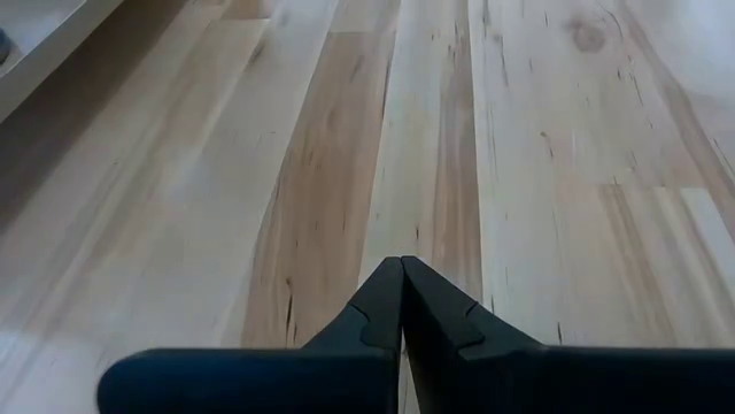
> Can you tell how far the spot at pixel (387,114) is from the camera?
About 7.3 inches.
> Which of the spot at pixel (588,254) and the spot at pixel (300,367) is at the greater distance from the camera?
The spot at pixel (588,254).
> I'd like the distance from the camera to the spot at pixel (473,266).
About 5.3 inches.
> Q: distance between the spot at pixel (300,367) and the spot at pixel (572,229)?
About 5.3 inches.
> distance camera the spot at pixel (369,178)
About 6.4 inches.
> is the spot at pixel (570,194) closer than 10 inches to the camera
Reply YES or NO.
YES.
